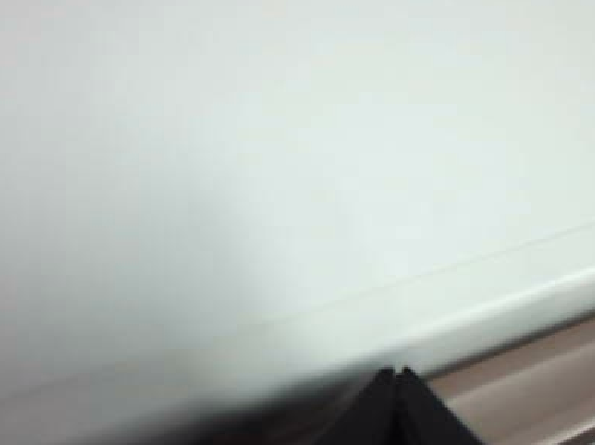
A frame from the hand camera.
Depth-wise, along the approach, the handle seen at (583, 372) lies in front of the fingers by 2.9 cm.
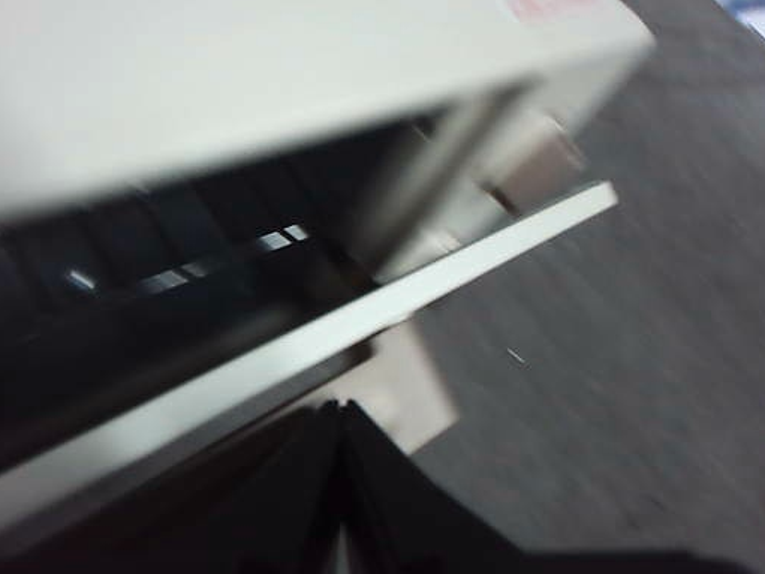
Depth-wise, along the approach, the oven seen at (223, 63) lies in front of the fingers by 4.0 cm.
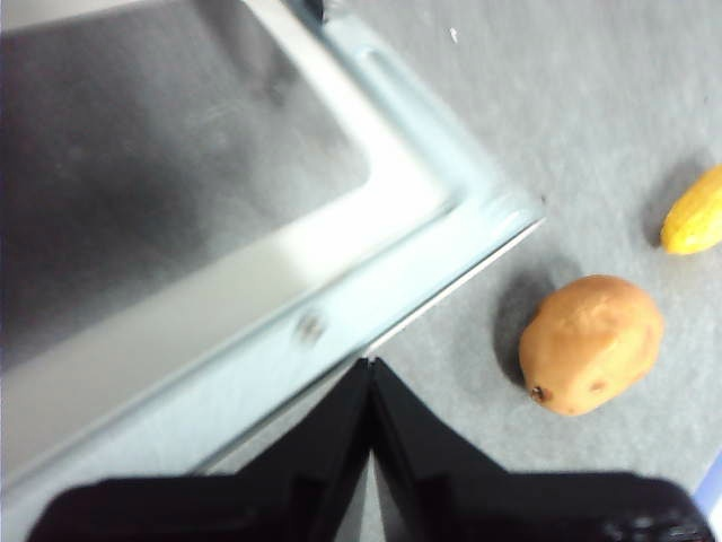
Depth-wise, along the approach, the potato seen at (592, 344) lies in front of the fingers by 12.5 cm.
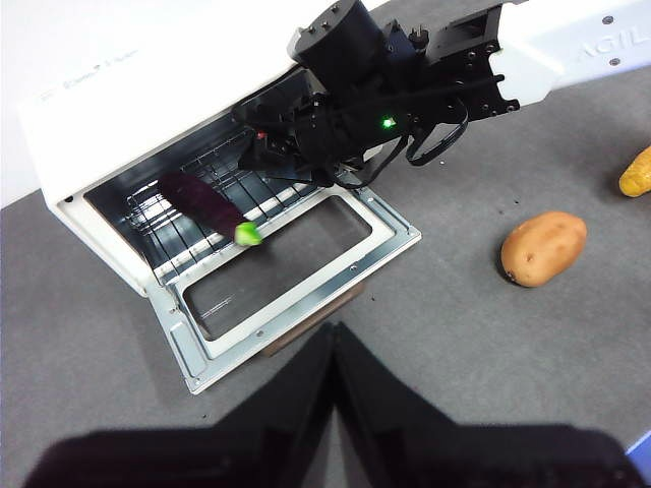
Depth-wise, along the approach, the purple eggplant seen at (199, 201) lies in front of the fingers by 41.3 cm.
